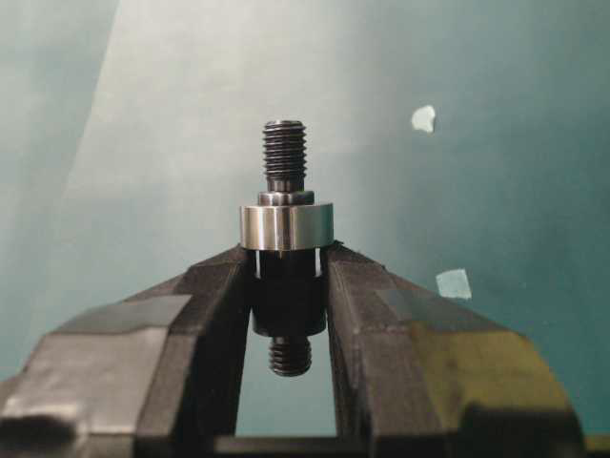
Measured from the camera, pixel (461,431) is 6.3 centimeters away.
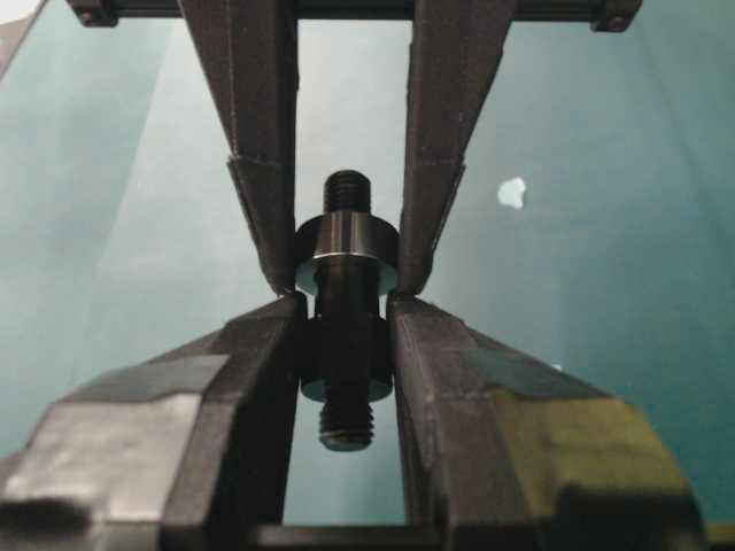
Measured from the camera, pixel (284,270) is 16.5 centimeters away.
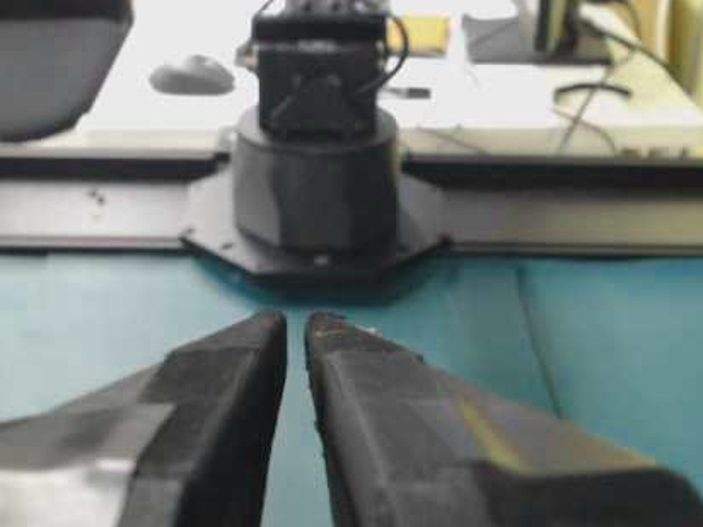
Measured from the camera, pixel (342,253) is 71.5 centimeters away.
